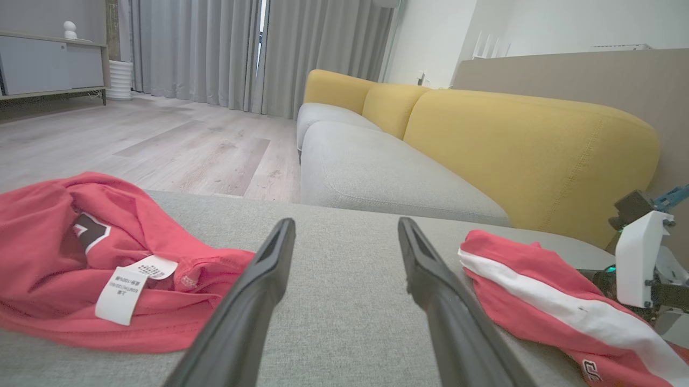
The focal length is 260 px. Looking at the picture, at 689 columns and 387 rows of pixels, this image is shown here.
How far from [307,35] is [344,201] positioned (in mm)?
3236

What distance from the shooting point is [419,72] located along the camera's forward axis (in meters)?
2.262

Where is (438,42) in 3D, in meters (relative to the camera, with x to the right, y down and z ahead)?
(0.726, -1.270, 2.010)

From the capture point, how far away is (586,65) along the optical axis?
3.058 feet

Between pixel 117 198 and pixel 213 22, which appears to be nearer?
pixel 117 198

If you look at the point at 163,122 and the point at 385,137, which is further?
the point at 163,122

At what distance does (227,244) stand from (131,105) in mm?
2930

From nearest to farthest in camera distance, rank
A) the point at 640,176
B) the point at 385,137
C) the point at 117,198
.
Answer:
the point at 117,198, the point at 640,176, the point at 385,137

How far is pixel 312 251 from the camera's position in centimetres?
30.3

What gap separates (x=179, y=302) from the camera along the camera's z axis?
0.590 feet

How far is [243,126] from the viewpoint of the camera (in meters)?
2.514

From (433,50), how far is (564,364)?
237.5 cm

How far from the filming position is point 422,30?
2.303m

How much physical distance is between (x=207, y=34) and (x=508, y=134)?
11.186 feet

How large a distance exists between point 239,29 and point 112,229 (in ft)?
11.738

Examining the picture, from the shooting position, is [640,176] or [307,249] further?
[640,176]

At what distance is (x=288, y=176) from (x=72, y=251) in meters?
1.412

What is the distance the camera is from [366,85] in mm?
2609

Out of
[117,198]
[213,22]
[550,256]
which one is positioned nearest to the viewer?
[117,198]

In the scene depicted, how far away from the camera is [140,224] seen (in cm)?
21.2

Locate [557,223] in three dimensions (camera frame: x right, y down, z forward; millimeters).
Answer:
(590, 50, 714)

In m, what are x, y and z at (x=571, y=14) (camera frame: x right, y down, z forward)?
(1.154, -0.978, 1.260)

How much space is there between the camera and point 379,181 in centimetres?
69.0
